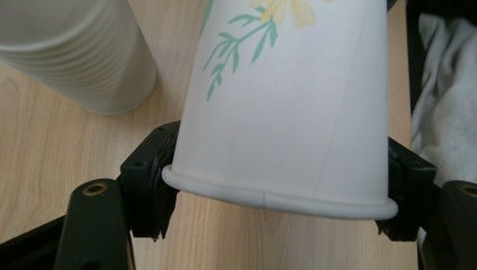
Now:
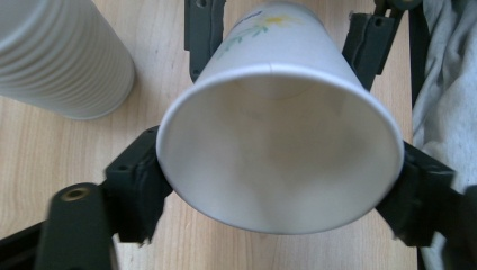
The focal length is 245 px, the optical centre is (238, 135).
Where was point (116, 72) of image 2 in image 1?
[143, 71]
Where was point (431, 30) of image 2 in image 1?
[426, 47]
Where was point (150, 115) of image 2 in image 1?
[169, 113]
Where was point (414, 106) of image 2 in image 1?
[412, 113]
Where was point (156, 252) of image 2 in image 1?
[171, 243]
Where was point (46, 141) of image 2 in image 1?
[71, 133]
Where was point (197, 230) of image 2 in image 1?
[210, 222]
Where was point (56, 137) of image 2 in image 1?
[81, 130]
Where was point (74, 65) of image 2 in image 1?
[114, 60]
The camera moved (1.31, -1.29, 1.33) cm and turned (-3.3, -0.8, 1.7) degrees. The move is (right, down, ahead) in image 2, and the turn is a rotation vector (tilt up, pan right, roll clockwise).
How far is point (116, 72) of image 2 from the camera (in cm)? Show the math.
In image 1: (143, 71)
Lens distortion: small
Corrected for the turn = (143, 71) rotated by (3.3, 0.8, -1.7) degrees = (143, 59)
Shift in x = 143 − 116 = 27 px
Pixels from centre = 143 − 238 = -95 px
Depth = (focal length × move right − pixels from centre × move ahead) ÷ shift = (245 × 1.31 − (-95) × 1.33) ÷ 27 = (320.95 − (-126.35)) ÷ 27 = 447.3 ÷ 27 = 16.6 cm
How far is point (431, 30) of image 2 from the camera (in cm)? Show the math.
In image 1: (426, 47)
Lens distortion: small
Corrected for the turn = (426, 47) rotated by (3.3, 0.8, -1.7) degrees = (433, 24)
Shift in y = 24 − 30 = -6 px, too small to triangulate
Depth by eye ≈ 25.9 cm
